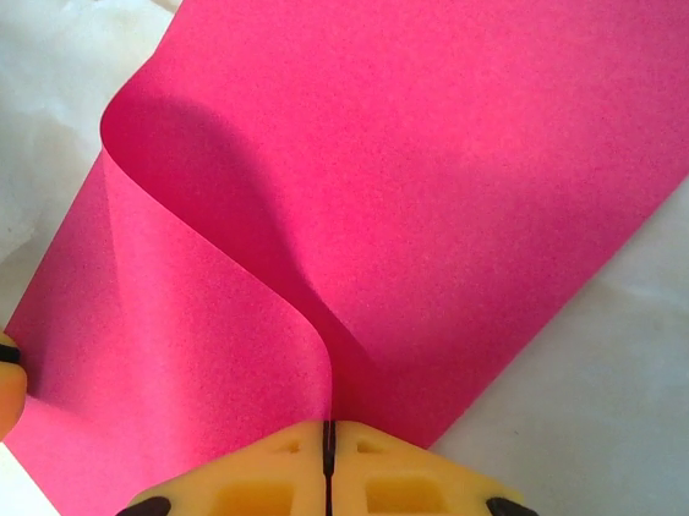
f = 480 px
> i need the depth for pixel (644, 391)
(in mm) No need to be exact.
77
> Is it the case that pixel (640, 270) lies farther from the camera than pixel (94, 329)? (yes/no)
No
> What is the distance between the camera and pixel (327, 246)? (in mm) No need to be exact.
93
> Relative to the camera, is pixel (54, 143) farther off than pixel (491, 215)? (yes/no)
Yes
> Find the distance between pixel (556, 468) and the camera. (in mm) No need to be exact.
82
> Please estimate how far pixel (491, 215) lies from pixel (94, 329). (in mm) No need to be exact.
95
